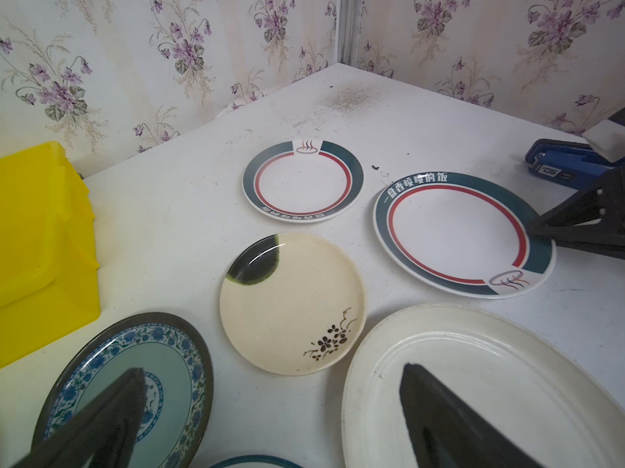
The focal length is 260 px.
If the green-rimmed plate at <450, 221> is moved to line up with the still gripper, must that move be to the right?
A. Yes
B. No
B
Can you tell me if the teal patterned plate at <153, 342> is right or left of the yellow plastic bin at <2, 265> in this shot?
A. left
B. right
B
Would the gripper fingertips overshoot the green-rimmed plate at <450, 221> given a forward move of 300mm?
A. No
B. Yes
B
